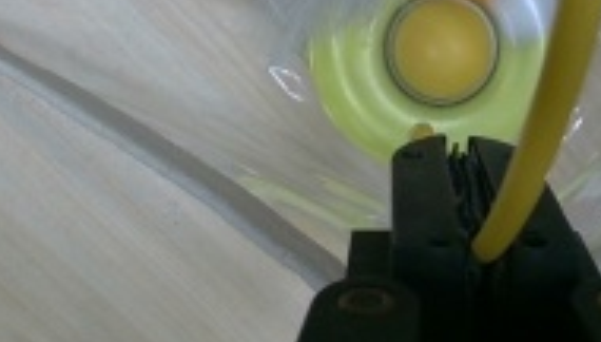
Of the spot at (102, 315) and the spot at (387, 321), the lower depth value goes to the spot at (387, 321).
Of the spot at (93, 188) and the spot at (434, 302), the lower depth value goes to the spot at (434, 302).
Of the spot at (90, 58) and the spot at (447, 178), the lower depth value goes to the spot at (447, 178).
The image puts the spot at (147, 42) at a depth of twenty-nine centimetres.
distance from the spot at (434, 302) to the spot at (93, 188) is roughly twenty-five centimetres
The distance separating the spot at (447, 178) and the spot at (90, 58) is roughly twenty-two centimetres.
